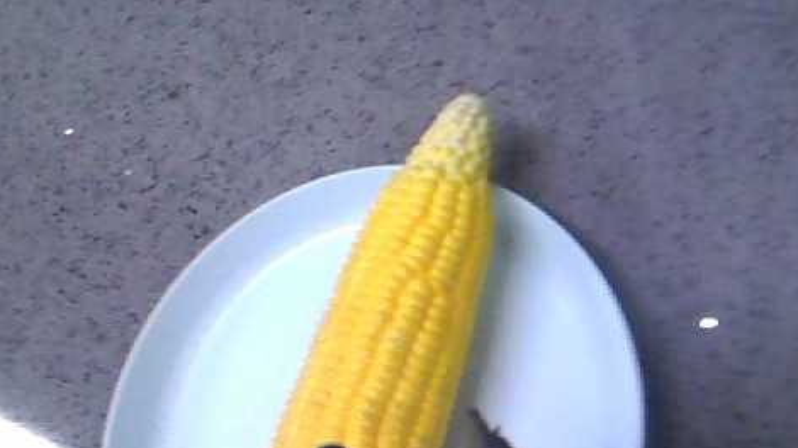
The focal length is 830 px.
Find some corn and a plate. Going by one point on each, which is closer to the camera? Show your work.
Corn: at (377, 386), depth ~ 23.7 cm
Plate: at (211, 369), depth ~ 31.0 cm
Comparison: 23.7 < 31.0
Answer: corn
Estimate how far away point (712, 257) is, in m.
0.266
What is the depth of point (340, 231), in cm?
30.8
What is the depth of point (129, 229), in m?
0.355
